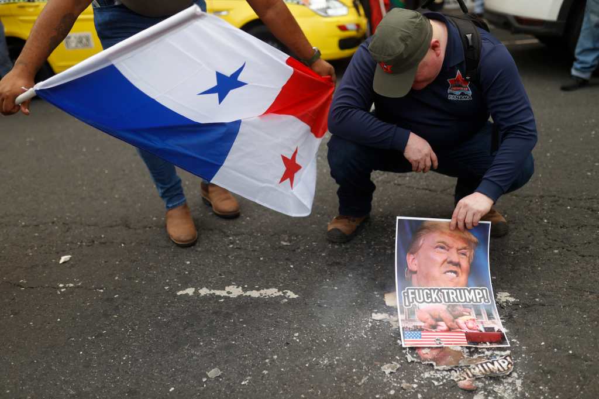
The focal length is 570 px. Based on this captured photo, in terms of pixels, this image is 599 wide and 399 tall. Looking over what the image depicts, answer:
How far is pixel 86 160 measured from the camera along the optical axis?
14.4 ft

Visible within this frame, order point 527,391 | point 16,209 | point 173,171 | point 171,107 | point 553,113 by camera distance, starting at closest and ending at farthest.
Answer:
point 527,391
point 171,107
point 173,171
point 16,209
point 553,113

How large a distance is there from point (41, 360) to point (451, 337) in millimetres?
1635

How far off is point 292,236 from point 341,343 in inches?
36.4

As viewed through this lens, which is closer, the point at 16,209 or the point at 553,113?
the point at 16,209

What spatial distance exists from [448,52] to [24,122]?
179 inches

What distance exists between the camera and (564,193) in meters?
3.23

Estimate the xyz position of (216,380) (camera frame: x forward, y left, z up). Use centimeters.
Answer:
(212, 31, -68)

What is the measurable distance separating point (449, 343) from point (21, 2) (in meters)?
5.36

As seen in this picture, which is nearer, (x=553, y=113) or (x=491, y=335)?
(x=491, y=335)

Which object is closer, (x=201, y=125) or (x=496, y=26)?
(x=201, y=125)

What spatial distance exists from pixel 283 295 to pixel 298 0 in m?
3.86

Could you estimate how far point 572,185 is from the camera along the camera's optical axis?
3320 millimetres

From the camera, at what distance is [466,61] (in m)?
2.34

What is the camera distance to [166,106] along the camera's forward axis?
2.44 m

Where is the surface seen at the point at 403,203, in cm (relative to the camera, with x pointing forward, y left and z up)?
(332, -61, -3)

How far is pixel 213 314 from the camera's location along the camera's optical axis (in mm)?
2494

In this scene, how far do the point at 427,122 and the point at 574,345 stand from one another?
109 centimetres

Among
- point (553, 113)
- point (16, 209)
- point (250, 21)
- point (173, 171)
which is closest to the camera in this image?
point (173, 171)

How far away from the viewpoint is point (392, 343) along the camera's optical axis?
7.29 ft

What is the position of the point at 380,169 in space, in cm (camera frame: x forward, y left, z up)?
(282, -40, 15)

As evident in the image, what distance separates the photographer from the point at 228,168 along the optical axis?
102 inches

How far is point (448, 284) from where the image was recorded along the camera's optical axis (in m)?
2.29
